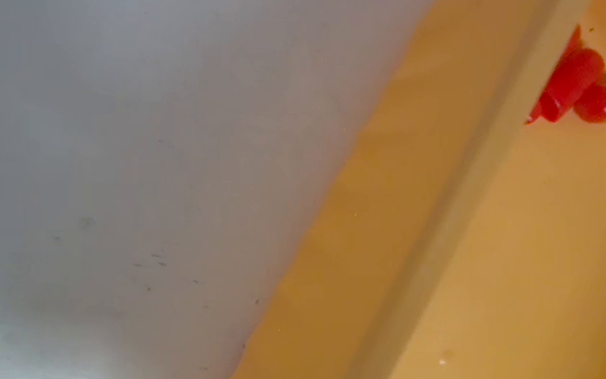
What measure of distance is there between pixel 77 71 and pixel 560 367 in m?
0.186

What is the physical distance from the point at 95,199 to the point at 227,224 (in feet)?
0.117

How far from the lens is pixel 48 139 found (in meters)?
0.111

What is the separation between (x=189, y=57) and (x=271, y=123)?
2.8 centimetres

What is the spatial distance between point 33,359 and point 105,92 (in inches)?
2.61

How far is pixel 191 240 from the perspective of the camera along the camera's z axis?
0.129 m

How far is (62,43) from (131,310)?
0.213 feet

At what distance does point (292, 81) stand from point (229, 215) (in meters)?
0.039

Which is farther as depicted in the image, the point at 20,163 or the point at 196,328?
the point at 196,328

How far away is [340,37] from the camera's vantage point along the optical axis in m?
0.141

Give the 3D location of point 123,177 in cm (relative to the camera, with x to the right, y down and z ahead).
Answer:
(-4.6, -0.3, 12.0)

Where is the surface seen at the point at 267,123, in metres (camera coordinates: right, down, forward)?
(-0.011, -0.017, 0.135)

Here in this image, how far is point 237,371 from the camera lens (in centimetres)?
13.8

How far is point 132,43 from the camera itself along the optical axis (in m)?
0.117

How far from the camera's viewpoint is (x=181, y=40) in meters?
0.122

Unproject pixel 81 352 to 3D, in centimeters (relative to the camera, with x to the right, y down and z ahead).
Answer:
(-5.9, 4.0, 12.0)

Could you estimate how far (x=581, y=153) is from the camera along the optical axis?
0.173m

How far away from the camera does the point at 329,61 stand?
0.140 metres

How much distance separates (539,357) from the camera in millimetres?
181
